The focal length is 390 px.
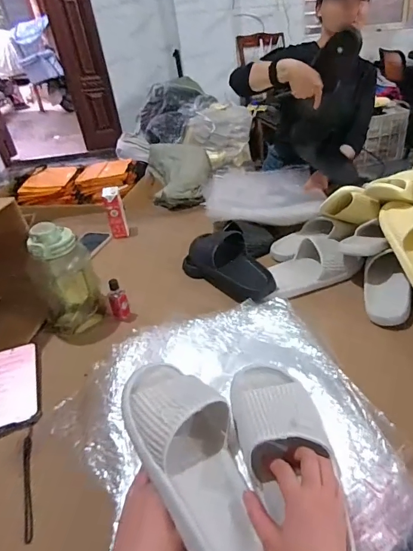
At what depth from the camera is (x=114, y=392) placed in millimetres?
652

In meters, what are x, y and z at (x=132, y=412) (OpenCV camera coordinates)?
(-0.092, 0.177, 0.561)

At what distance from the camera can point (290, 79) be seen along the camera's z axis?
39.51 inches

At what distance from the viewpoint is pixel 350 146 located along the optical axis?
131.7 centimetres

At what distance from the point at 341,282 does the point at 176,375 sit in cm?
44.8

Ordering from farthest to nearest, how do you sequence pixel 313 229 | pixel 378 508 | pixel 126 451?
1. pixel 313 229
2. pixel 126 451
3. pixel 378 508

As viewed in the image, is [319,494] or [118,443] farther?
[118,443]

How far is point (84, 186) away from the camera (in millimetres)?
2518

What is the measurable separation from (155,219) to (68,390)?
2.066 feet

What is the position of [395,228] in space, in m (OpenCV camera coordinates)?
(0.408, -0.102, 0.773)

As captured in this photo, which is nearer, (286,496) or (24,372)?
(286,496)

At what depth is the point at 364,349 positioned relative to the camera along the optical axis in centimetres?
75.2

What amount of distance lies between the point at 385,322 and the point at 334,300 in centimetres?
13.0

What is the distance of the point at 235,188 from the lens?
4.156ft

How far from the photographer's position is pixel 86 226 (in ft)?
4.33

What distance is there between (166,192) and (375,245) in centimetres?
69.4

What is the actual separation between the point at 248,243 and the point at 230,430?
1.644ft

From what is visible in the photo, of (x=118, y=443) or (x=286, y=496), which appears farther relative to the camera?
(x=118, y=443)

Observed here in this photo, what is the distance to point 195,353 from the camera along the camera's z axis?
2.317 ft

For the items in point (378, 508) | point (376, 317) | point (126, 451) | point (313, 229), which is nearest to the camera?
point (378, 508)

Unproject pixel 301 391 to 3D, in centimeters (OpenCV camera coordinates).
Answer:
(14.4, 16.8, 58.0)

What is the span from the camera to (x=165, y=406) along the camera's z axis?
1.783ft

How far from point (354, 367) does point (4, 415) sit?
0.60m
